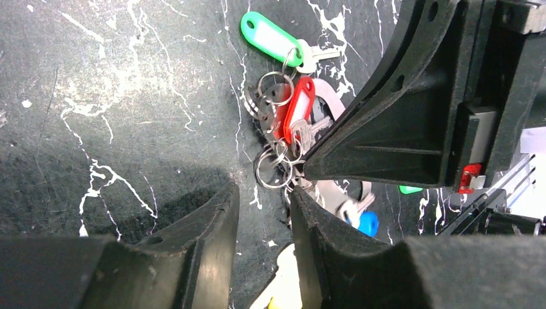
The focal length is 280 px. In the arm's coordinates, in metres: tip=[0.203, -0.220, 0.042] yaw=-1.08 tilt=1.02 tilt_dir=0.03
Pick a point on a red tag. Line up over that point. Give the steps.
Red tag: pixel (302, 101)
Going straight down, the gripper lands at: (236, 185)
Gap right in the picture ≈ 0.038 m
Gap up in the picture ≈ 0.054 m
Picture right, in the arm's axes = (cos(yaw), sin(yaw)) = (cos(-1.08), sin(-1.08)) = (0.471, -0.882)
Picture up, in the arm's axes = (-sin(yaw), cos(yaw)) = (0.882, 0.471)
Move = gap right × picture right + gap up × picture up = 0.038 × (0.471, -0.882) + 0.054 × (0.882, 0.471) = (0.066, -0.008) m
New position = tip + move = (0.203, -0.220) + (0.066, -0.008) = (0.269, -0.228) m
Distance to move = √(0.066² + (-0.008)²) = 0.066 m
Already lined up (within 0.02 m)? 0.066 ≥ 0.02, so no
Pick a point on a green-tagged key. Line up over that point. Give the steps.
Green-tagged key: pixel (264, 35)
Going straight down, the gripper lands at: (236, 185)
Gap right in the picture ≈ 0.015 m
Gap up in the picture ≈ 0.094 m
Picture right, in the arm's axes = (cos(yaw), sin(yaw)) = (cos(-1.08), sin(-1.08)) = (0.471, -0.882)
Picture up, in the arm's axes = (-sin(yaw), cos(yaw)) = (0.882, 0.471)
Move = gap right × picture right + gap up × picture up = 0.015 × (0.471, -0.882) + 0.094 × (0.882, 0.471) = (0.090, 0.031) m
New position = tip + move = (0.203, -0.220) + (0.090, 0.031) = (0.293, -0.189) m
Distance to move = √(0.090² + 0.031²) = 0.095 m
Already lined up (within 0.02 m)? 0.095 ≥ 0.02, so no
